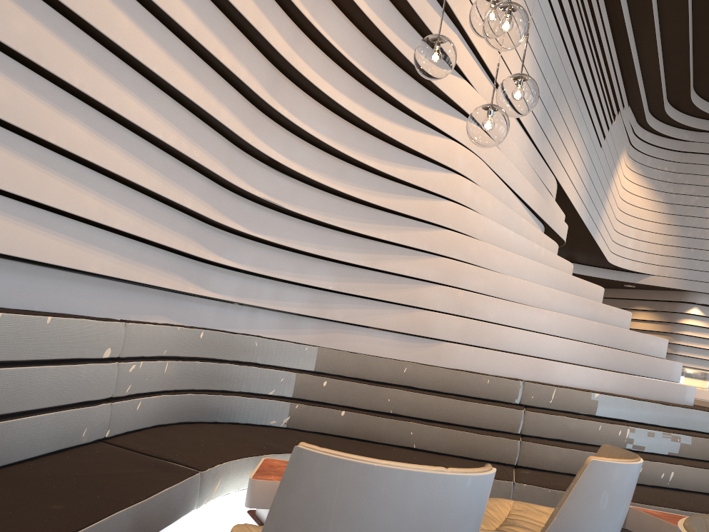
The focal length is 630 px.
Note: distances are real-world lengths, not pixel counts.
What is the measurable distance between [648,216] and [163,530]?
1058 centimetres

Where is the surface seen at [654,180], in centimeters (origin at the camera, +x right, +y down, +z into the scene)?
(514, -145, 1109)

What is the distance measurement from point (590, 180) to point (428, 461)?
5596mm

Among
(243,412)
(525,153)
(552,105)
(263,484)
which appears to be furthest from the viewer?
(552,105)

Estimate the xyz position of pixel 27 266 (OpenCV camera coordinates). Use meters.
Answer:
(-1.14, 0.00, 2.18)

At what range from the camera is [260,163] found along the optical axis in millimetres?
3213

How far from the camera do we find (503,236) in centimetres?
465

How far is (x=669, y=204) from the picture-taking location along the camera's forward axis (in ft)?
36.4

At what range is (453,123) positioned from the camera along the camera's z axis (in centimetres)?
406

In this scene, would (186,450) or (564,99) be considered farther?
(564,99)

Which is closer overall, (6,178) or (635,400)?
(6,178)

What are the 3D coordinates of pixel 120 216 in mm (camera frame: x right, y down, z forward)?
(-891, -186, 2412)

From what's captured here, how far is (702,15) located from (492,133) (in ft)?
24.9

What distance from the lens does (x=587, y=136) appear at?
747 cm

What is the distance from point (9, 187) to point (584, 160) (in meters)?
6.81

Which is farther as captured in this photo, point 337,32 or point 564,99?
point 564,99

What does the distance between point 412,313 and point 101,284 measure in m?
2.06

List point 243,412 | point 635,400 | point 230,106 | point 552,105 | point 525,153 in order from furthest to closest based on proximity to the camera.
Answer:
point 552,105
point 525,153
point 635,400
point 243,412
point 230,106

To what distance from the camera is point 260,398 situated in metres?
3.71

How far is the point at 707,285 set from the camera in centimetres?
1073

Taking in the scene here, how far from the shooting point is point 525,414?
13.3 feet

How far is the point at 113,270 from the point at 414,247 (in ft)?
6.67

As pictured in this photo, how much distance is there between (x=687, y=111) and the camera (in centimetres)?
1087
